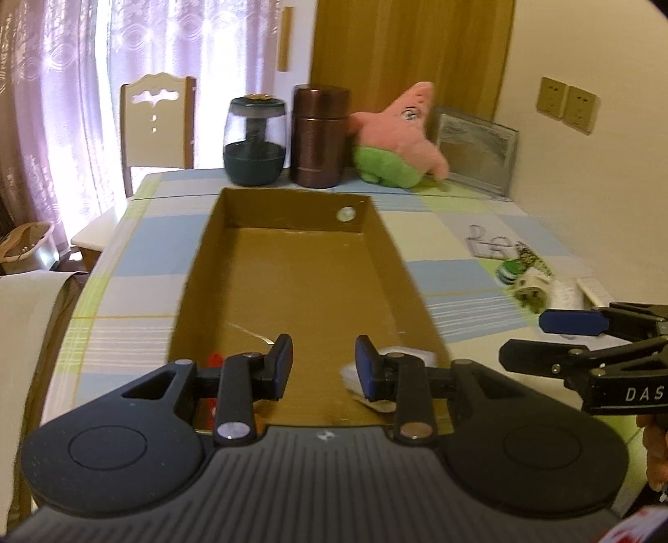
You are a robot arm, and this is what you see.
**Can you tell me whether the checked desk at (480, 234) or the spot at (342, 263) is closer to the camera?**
That would be the spot at (342, 263).

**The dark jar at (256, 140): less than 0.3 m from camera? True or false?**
false

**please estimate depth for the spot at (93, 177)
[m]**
Roughly 1.197 m from the viewpoint.

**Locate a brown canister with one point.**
(320, 136)

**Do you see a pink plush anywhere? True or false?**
true

